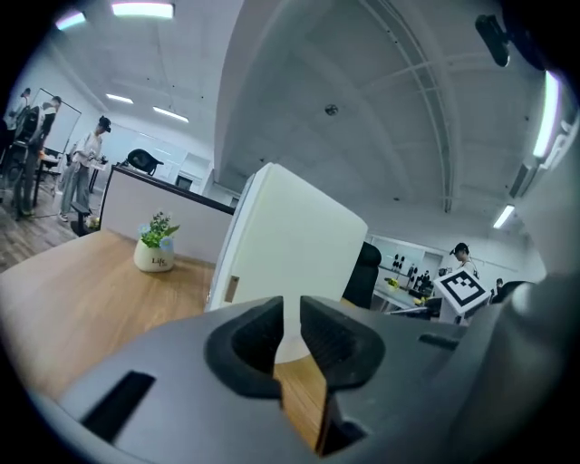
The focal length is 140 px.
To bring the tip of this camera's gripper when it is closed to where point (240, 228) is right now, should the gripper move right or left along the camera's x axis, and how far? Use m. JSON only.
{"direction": "left", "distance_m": 0.068}

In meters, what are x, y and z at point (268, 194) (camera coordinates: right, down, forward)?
(-0.026, -0.042, 0.156)

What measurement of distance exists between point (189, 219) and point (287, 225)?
1.654 ft

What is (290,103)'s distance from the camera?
219.7 centimetres

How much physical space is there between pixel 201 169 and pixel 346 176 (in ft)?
15.916

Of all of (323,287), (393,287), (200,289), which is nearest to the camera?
(323,287)

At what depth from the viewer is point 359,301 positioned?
3.104 ft

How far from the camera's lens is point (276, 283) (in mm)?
178

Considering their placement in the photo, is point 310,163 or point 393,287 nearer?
point 393,287

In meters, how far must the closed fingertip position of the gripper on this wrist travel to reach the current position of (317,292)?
0.127

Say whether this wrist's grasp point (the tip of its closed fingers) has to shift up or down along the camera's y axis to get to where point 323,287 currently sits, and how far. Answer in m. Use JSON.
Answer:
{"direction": "down", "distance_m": 0.048}

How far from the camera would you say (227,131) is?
1931 mm

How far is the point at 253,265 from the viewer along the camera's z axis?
0.159m

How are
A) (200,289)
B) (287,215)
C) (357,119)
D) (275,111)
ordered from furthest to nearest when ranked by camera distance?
(275,111) → (357,119) → (200,289) → (287,215)

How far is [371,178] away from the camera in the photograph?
3.608 m

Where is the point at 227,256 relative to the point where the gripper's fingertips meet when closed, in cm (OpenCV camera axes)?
(-8.9, -2.0, 5.6)

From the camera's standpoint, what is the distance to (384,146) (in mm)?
2374

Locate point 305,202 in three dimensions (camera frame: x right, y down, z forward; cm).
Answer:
(2.0, -3.7, 18.2)

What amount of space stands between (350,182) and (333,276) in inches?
188.17

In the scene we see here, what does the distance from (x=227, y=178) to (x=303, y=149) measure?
383.1cm

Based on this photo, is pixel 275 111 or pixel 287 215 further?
pixel 275 111

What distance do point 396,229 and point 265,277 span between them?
231.58 inches

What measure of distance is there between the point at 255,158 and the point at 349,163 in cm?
319.9

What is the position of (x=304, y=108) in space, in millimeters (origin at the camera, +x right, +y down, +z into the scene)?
(283, -2466, 2225)

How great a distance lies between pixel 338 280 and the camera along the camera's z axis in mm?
242

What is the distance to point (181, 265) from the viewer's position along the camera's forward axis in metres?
0.409

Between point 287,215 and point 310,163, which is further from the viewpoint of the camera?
point 310,163
